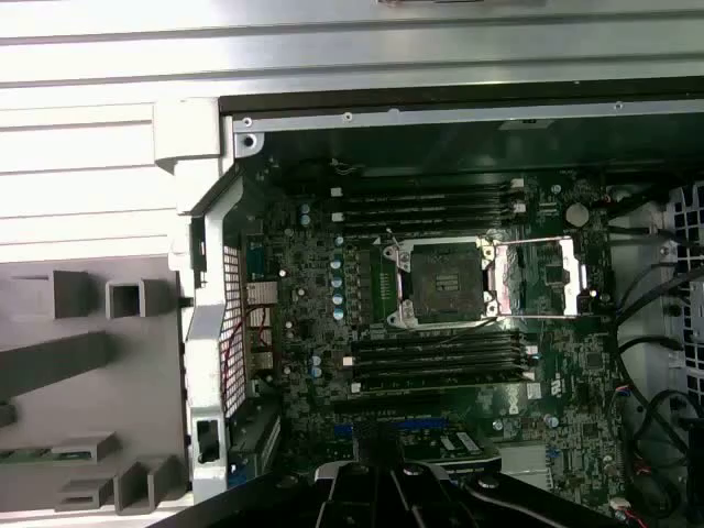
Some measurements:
- What depth would a depth sensor at the camera report for pixel (x=627, y=260)? Tell me briefly.
- The depth is 38.4cm.
- What depth would a depth sensor at the camera report for the square metal-framed socket at (x=440, y=282)? Tell me briefly.
- The depth is 36.2cm.
- What depth would a depth sensor at the camera report for pixel (x=284, y=426)? Tell me briefly.
- The depth is 35.7cm.
- What depth would a depth sensor at the camera report for pixel (x=623, y=199)? Tell me briefly.
- The depth is 38.2cm.
- What depth would a depth sensor at the camera report for pixel (x=543, y=360)? Tell me briefly.
- The depth is 36.5cm.
